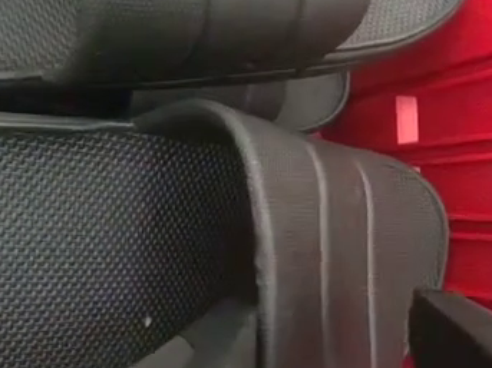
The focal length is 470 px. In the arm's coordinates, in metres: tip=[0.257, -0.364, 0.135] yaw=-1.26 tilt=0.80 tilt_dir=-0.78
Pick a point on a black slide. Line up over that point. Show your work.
Black slide: pixel (322, 282)
Going straight down, the gripper lands at: (333, 290)
Offset right in the picture ~ -0.004 m
Offset up in the picture ~ 0.002 m
Picture right, in the arm's axes = (cos(yaw), sin(yaw)) = (cos(-1.26), sin(-1.26)) = (0.306, -0.952)
Picture up, in the arm's axes = (-sin(yaw), cos(yaw)) = (0.952, 0.306)
Move = offset right * picture right + offset up * picture up = -0.004 * (0.306, -0.952) + 0.002 * (0.952, 0.306) = (0.001, 0.004) m
Target = tip + move = (0.257, -0.364) + (0.001, 0.004) = (0.258, -0.360) m
Length of the move = sqrt(0.001**2 + 0.004**2) = 0.004 m
Lined up before the move (within 0.02 m)? 0.004 < 0.02, so yes
